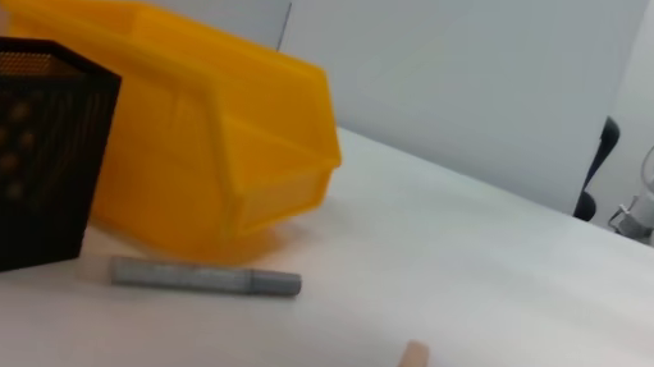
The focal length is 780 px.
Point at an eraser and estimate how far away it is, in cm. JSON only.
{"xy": [411, 361], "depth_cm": 42.9}
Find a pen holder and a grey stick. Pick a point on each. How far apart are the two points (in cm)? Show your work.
Pen holder: pixel (18, 151), depth: about 39.9 cm
Grey stick: pixel (205, 279), depth: about 45.1 cm
Offset across the image: about 11.6 cm
Depth offset = 45.1 - 39.9 = 5.2 cm
Straight-line distance = sqrt(offset across the image^2 + depth offset^2) = sqrt(11.6^2 + 5.2^2) = 12.7 cm
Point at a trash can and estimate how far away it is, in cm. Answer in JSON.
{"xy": [205, 137], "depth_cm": 46.0}
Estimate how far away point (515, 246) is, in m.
0.692
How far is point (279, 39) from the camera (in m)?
0.998
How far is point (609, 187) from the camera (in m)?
2.491
